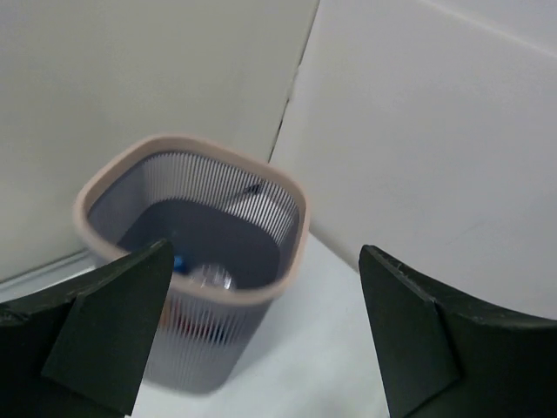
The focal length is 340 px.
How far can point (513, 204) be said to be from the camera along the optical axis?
0.57 meters

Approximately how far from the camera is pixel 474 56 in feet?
1.78

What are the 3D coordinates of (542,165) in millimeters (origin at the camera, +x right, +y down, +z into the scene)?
(414, -73, 530)

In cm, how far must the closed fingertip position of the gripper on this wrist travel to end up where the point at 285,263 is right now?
30.9

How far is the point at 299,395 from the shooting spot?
56.7cm

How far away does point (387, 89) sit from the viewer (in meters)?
0.66

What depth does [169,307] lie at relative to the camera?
0.34 metres

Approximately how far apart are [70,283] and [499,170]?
650mm

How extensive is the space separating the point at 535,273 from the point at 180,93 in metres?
0.69

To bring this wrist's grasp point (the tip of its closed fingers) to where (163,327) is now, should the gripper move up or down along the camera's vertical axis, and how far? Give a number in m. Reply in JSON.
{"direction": "down", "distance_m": 0.111}

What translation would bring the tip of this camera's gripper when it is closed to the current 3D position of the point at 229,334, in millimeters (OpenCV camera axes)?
(-49, 120, 232)

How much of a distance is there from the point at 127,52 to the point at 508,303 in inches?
30.35

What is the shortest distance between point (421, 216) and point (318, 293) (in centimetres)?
26.9

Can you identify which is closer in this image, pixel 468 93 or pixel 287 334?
pixel 468 93

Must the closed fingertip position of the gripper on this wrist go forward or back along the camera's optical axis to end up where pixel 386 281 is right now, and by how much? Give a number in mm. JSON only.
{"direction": "back", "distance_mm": 38}

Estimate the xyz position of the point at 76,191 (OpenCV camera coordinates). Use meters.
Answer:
(-0.335, -0.035, 0.561)

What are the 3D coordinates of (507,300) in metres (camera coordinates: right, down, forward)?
(0.428, 0.164, 0.631)

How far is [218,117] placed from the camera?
27.39 inches

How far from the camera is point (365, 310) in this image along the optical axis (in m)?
0.74

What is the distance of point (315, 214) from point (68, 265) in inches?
21.95

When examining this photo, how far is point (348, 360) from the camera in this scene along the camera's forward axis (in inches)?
25.32

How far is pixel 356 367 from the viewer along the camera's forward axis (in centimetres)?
63.5

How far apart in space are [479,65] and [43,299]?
2.130ft

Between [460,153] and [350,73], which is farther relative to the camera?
[350,73]

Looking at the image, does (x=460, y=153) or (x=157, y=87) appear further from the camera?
(x=460, y=153)

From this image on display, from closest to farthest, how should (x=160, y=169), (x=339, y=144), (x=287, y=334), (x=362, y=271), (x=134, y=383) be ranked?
1. (x=134, y=383)
2. (x=362, y=271)
3. (x=160, y=169)
4. (x=287, y=334)
5. (x=339, y=144)

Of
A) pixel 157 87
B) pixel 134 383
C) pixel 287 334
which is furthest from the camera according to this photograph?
pixel 287 334
